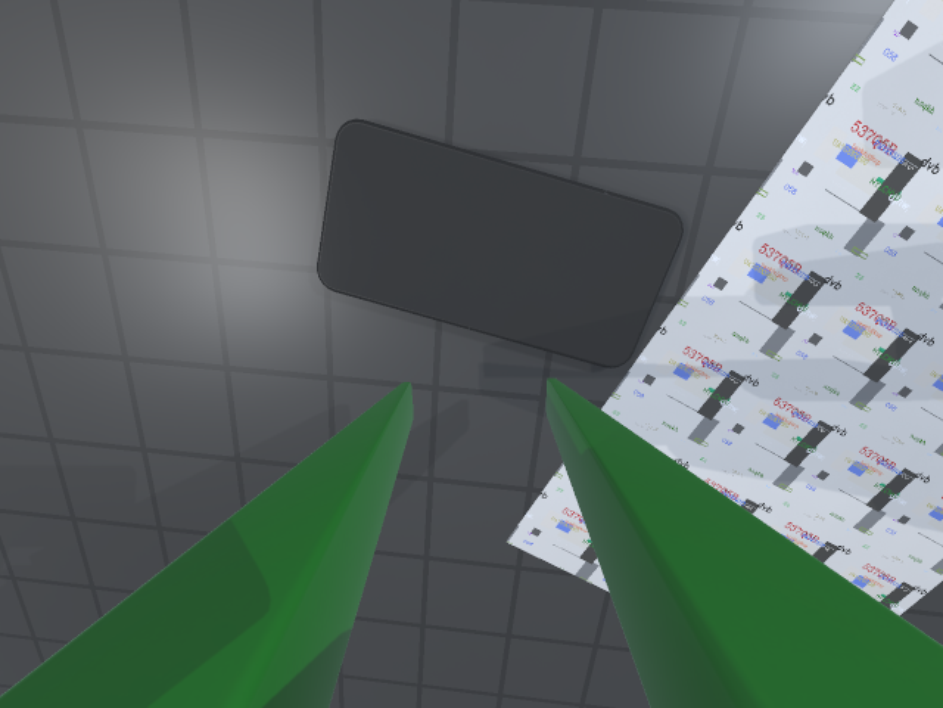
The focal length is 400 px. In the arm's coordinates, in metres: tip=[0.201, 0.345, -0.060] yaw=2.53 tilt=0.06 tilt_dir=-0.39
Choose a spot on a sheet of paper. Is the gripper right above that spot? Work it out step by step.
Sheet of paper: pixel (814, 339)
Spot straight below the gripper: (482, 366)
Error right in the image ≈ 0.148 m
Error up in the image ≈ 0.010 m
Image right, in the arm's axes = (cos(yaw), sin(yaw)) = (cos(2.53), sin(2.53)) = (-0.819, 0.574)
Image up, in the arm's axes = (-sin(yaw), cos(yaw)) = (-0.574, -0.819)
Move = error right · image right + error up · image up = 0.148 · (-0.819, 0.574) + 0.010 · (-0.574, -0.819) = (-0.127, 0.077) m
Goal = tip + move = (0.201, 0.345) + (-0.127, 0.077) = (0.074, 0.422) m
Distance to move = √((-0.127)² + 0.077²) = 0.149 m
Lined up (within 0.02 m)? 0.149 ≥ 0.02, so no
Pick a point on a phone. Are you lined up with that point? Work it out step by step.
Phone: pixel (492, 245)
Spot straight below the gripper: (482, 366)
Error right in the image ≈ 0.006 m
Error up in the image ≈ 0.056 m
Image right, in the arm's axes = (cos(yaw), sin(yaw)) = (cos(2.53), sin(2.53)) = (-0.819, 0.574)
Image up, in the arm's axes = (-sin(yaw), cos(yaw)) = (-0.574, -0.819)
Move = error right · image right + error up · image up = 0.006 · (-0.819, 0.574) + 0.056 · (-0.574, -0.819) = (-0.037, -0.042) m
Goal = tip + move = (0.201, 0.345) + (-0.037, -0.042) = (0.164, 0.303) m
Distance to move = √((-0.037)² + (-0.042)²) = 0.056 m
Lined up (within 0.02 m)? 0.056 ≥ 0.02, so no
